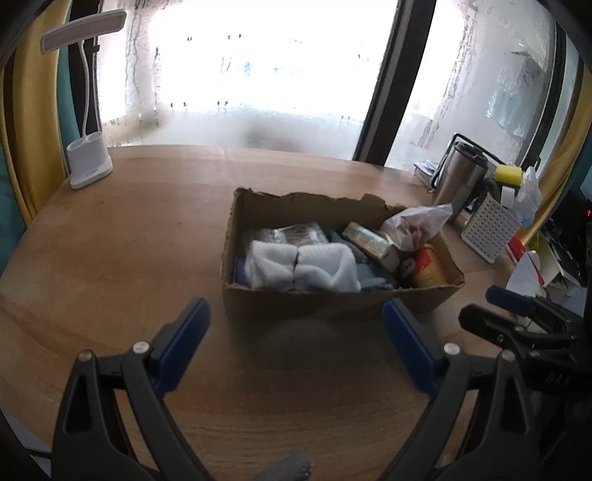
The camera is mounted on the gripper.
1. Would the wooden table seen at (111,259) be farther from the viewpoint than the spot at pixel (150,361)?
A) Yes
B) No
A
2. the spot at pixel (194,385) or the spot at pixel (295,98) nearer to camera
A) the spot at pixel (295,98)
B) the spot at pixel (194,385)
B
3. how far between the spot at pixel (194,385) and the torn brown cardboard box seen at (333,296)
A) 0.07 m
B) 0.14 m
B
4. Determine whether the torn brown cardboard box seen at (333,296) is positioned at a distance of less than 0.07 m from the camera.
A) No
B) Yes
A
5. Give me the range from the camera to the spot at pixel (451,317).
A) 0.25 m
B) 0.12 m
C) 0.52 m
D) 0.06 m
A
6. What's the distance from my viewpoint to the spot at pixel (417,330)?
A) 0.12 m
B) 0.08 m
B
7. Estimate how far the spot at pixel (295,98) lies from the wooden table seen at (111,259) in the physical scene.
A) 1.03 m
B) 0.50 m
C) 0.24 m
D) 2.13 m
B
8. Which one is less deep in the scene, the spot at pixel (238,325) or the spot at pixel (365,172)?
A) the spot at pixel (365,172)
B) the spot at pixel (238,325)
B
